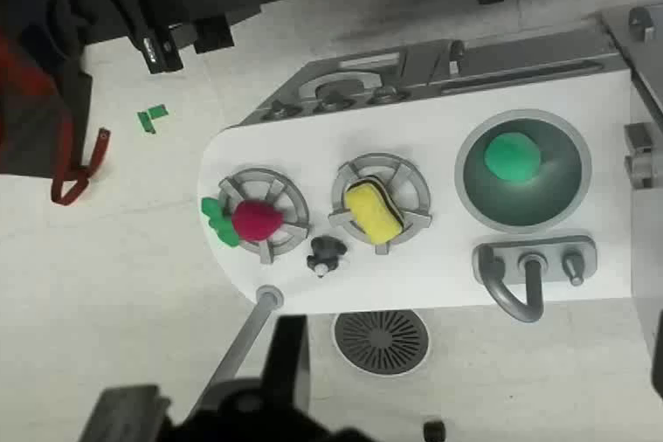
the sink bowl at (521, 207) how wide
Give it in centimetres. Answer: approximately 16.3 centimetres
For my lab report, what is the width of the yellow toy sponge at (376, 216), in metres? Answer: approximately 0.054 metres
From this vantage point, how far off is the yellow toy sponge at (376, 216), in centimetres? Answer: approximately 80.2 centimetres
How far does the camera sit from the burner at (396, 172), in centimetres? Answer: approximately 82.9 centimetres
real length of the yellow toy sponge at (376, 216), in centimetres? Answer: approximately 8.5 centimetres
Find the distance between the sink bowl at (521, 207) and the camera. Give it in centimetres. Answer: approximately 82.8 centimetres
